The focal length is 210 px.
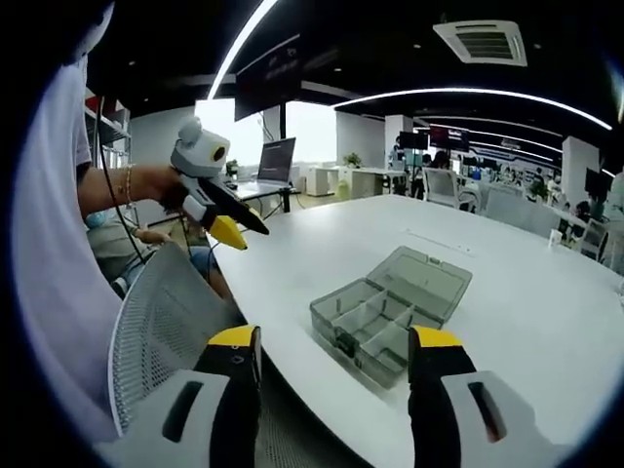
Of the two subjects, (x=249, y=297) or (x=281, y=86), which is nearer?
(x=249, y=297)

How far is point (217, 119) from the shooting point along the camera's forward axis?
355.2 cm

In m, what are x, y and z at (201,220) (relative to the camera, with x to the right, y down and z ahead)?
(-0.153, -0.021, 0.215)

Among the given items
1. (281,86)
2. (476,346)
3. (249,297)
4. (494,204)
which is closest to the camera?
(476,346)

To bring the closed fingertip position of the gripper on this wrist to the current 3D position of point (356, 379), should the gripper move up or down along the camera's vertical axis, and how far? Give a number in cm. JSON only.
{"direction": "down", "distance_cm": 12.3}

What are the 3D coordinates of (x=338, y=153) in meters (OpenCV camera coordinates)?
(0.328, -2.440, 5.593)

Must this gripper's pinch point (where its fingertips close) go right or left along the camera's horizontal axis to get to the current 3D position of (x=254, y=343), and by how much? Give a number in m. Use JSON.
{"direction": "left", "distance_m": 0.046}

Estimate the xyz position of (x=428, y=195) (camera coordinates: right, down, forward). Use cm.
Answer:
(119.2, -50.1, 218.6)

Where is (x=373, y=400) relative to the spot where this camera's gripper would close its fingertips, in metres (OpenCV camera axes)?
(0.043, 0.135, 0.053)

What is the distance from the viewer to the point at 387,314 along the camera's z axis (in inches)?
12.50

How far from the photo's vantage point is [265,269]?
1.545 ft

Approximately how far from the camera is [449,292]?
0.287 meters

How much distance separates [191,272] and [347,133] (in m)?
6.222

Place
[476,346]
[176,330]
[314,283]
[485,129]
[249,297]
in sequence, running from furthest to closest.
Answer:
[485,129]
[314,283]
[249,297]
[476,346]
[176,330]

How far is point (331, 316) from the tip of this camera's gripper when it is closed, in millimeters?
207

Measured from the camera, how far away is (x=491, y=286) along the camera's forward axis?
36.2cm

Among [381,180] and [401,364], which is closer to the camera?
[401,364]

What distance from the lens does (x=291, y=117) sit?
4.602 metres

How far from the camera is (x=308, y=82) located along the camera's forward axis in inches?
143.71

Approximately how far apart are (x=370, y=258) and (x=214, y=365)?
482 millimetres

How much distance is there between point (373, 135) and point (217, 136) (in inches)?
268.31

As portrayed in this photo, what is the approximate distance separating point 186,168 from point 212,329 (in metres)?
0.226

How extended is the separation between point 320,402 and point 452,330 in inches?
9.33

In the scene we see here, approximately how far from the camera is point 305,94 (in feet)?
14.164

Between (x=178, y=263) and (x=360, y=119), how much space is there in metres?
6.655

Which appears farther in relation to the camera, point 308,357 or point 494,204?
point 494,204

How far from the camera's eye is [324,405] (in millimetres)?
178
